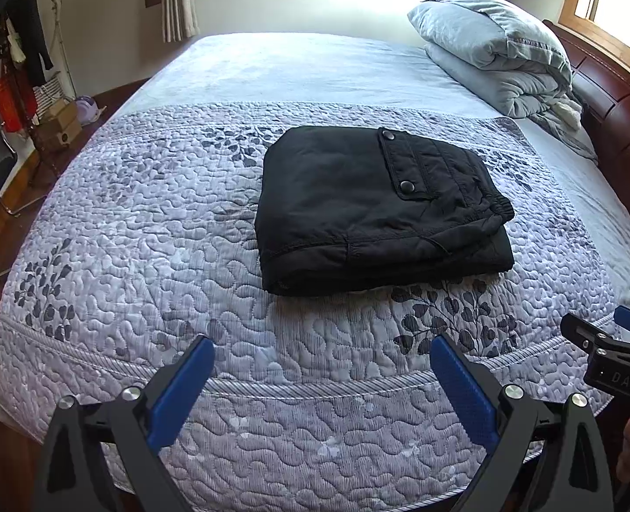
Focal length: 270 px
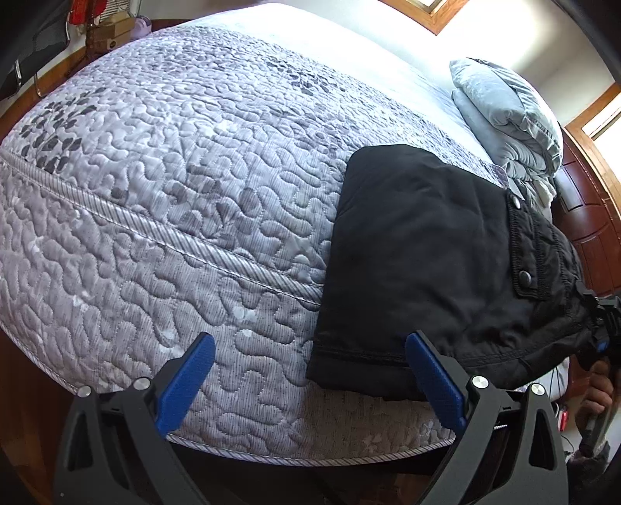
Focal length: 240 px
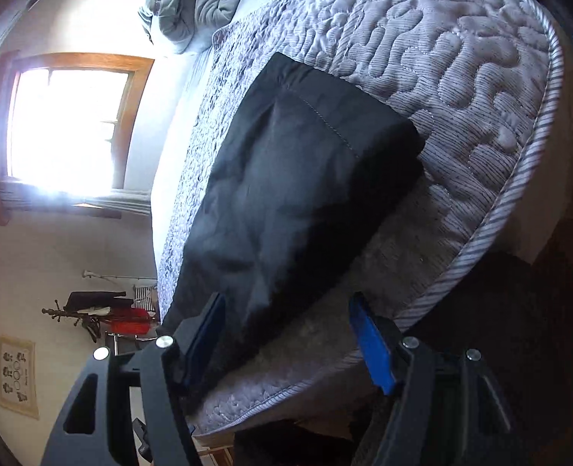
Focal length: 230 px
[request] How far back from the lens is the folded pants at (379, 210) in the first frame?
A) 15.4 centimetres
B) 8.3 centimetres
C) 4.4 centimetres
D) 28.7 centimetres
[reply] D) 28.7 centimetres
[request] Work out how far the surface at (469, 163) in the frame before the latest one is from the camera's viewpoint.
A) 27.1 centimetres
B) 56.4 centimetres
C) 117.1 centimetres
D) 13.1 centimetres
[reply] B) 56.4 centimetres
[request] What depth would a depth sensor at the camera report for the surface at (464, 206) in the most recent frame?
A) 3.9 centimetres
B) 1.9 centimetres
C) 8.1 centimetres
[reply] C) 8.1 centimetres
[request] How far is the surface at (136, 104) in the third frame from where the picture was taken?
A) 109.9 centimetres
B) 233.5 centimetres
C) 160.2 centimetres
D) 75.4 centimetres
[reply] C) 160.2 centimetres
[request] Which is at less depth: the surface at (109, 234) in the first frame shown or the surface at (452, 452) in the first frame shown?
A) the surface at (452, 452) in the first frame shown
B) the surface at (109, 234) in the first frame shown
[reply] A) the surface at (452, 452) in the first frame shown
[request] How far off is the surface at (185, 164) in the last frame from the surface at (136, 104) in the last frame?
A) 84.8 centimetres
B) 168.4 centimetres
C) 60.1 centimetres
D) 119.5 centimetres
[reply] B) 168.4 centimetres
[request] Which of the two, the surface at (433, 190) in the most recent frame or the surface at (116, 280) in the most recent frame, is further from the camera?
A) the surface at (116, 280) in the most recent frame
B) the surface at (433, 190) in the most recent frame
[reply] A) the surface at (116, 280) in the most recent frame
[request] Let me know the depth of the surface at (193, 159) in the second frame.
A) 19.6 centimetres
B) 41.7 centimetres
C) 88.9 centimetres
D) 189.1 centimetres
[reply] A) 19.6 centimetres
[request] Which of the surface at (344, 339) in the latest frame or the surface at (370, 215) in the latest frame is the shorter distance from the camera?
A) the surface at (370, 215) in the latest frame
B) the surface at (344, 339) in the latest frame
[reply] A) the surface at (370, 215) in the latest frame
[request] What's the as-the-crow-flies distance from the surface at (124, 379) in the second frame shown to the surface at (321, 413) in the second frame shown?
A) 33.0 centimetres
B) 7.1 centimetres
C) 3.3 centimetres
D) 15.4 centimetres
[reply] D) 15.4 centimetres
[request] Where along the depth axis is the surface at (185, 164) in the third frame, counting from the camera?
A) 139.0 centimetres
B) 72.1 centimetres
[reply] B) 72.1 centimetres
